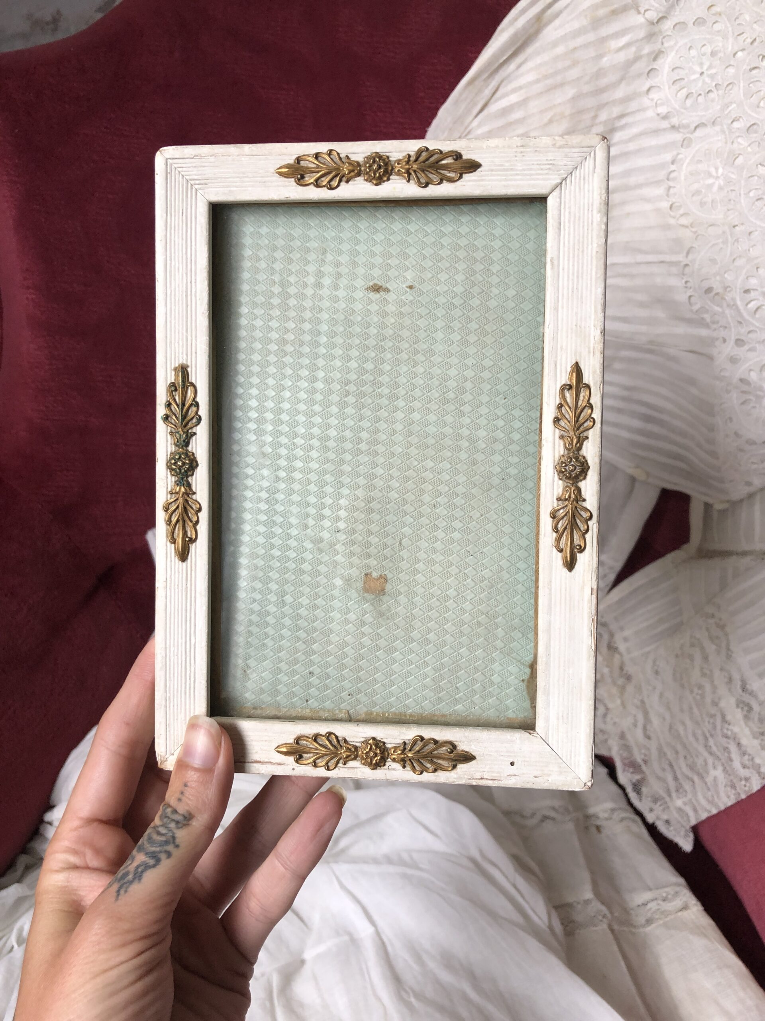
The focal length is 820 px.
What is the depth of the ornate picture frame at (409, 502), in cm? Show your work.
Edges: (384, 141), (384, 778)
Actual span: about 20.5 cm
Span in the image = 778 - 141 = 637 px
Depth = focal length * actual span / span in the image = 820 * 20.5 / 637 = 26.4 cm
